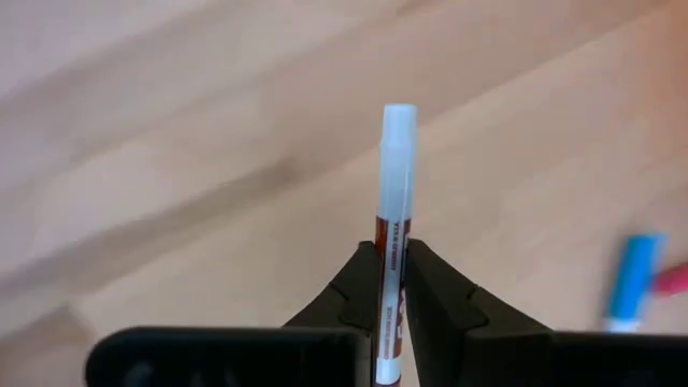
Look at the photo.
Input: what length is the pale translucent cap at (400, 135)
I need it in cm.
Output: 3.1
